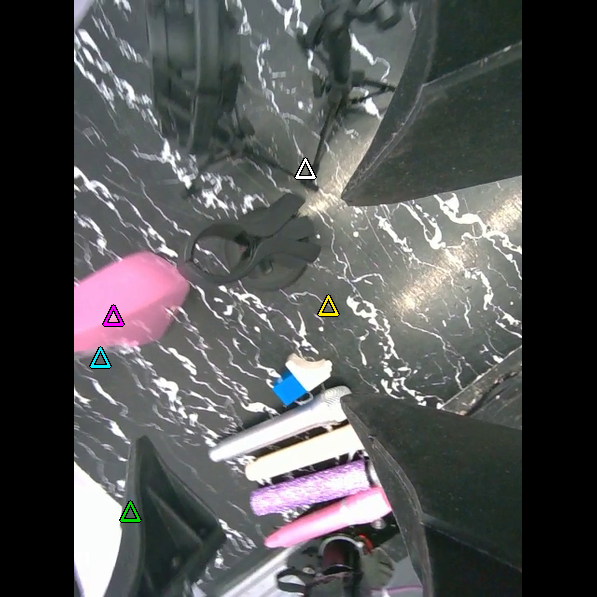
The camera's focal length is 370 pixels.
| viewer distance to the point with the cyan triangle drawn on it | 56.4 cm |
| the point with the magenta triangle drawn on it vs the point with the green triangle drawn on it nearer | The point with the green triangle drawn on it |
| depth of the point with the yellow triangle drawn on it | 49.9 cm |
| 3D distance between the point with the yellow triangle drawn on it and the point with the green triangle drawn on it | 34.2 cm |
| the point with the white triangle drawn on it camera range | 46.6 cm |
